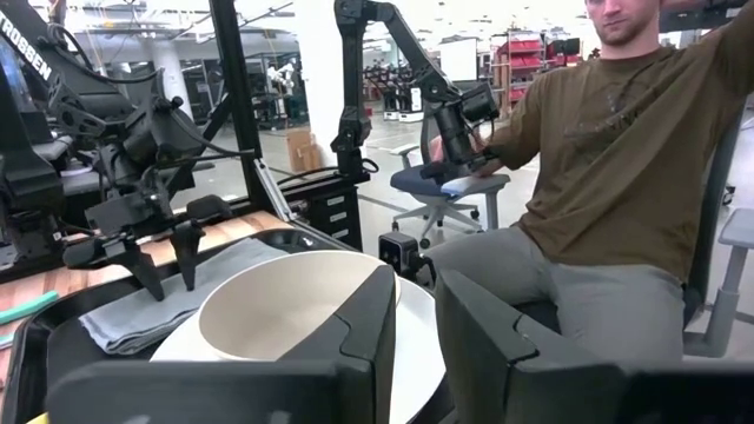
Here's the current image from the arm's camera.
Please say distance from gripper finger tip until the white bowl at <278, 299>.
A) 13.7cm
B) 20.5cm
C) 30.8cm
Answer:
C)
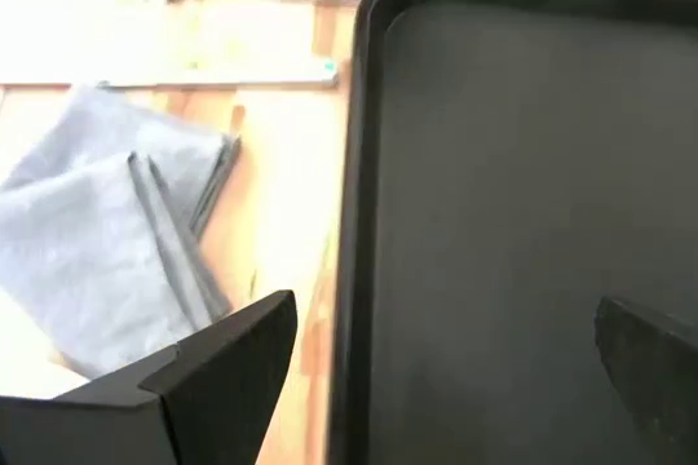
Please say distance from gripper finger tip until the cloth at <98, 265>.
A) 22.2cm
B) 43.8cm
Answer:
A)
